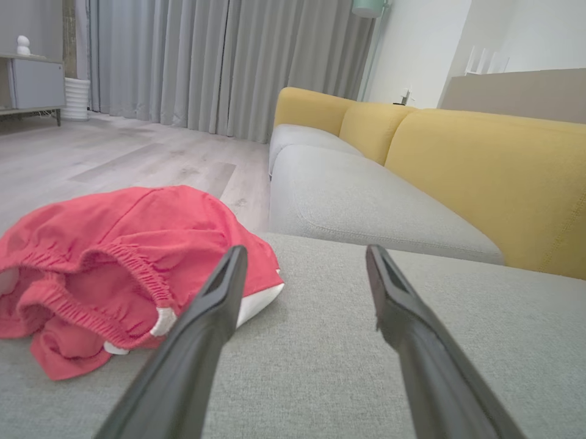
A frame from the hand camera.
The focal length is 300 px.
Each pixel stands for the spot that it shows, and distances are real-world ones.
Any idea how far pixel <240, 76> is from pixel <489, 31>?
It comes to 8.2 ft.

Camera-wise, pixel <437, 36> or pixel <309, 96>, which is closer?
Pixel <437, 36>, it seems.

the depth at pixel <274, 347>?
I'd say 0.8 ft.

